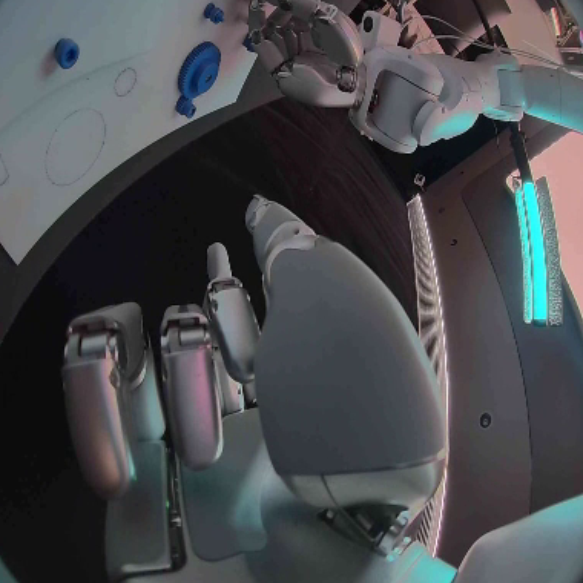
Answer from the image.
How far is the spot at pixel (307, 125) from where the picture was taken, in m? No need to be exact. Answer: The camera is 1.24 m from the spot at pixel (307, 125).
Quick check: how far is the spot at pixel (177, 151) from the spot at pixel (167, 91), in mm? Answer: Roughly 161 mm.
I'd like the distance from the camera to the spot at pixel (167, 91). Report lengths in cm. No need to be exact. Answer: It's 16 cm away.
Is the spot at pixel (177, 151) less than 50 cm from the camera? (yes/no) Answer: yes
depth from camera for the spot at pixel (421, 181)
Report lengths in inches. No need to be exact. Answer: The spot at pixel (421, 181) sits about 91 in away.
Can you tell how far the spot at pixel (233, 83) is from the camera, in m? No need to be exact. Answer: Maybe 0.27 m.
